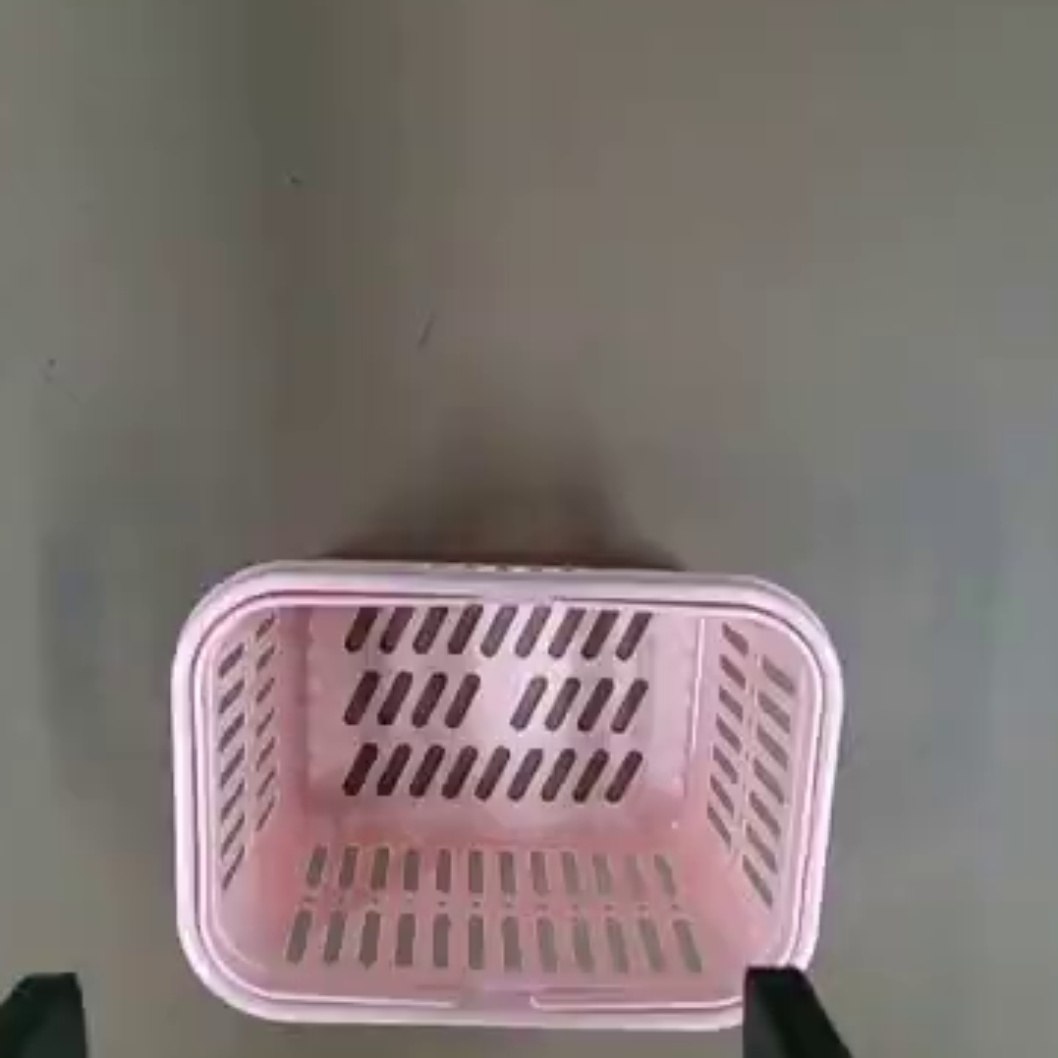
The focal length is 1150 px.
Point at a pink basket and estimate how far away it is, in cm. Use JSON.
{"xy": [487, 794], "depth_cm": 63.5}
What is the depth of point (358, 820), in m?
0.634
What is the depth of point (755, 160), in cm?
56.9
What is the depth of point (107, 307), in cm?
58.1
